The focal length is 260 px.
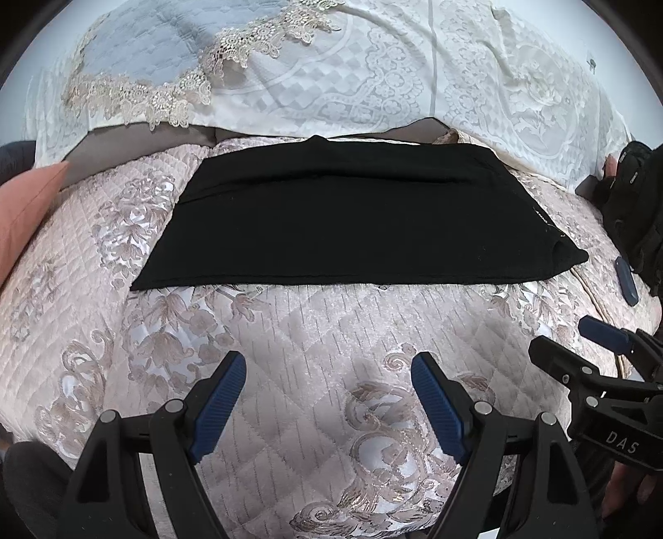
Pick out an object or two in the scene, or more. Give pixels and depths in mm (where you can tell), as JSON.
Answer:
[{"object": "black bag", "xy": [638, 216]}, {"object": "pink quilted cover", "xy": [315, 332], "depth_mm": 177}, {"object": "blue lace-edged pillow", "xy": [137, 46]}]

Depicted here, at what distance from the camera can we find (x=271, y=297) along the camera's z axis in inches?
7.68

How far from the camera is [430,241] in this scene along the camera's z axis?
24.0 centimetres

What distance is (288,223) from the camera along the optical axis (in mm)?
250

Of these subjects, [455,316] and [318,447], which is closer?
[318,447]

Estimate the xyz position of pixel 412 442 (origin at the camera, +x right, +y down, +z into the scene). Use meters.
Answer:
(0.052, 0.097, 0.130)

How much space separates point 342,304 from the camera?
0.193 metres

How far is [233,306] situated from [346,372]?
0.099 meters

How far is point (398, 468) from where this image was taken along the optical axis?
0.395ft

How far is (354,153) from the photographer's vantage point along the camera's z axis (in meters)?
0.361

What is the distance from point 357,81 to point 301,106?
125mm

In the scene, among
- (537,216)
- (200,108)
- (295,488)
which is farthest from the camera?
(200,108)

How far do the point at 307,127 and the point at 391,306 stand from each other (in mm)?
420

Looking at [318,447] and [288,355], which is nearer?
[318,447]

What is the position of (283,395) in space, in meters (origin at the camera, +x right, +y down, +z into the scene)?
(-0.027, 0.069, 0.146)

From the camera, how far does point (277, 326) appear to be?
0.178m

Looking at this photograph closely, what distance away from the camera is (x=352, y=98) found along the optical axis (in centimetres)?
40.4

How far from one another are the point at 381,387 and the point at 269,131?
0.496 meters
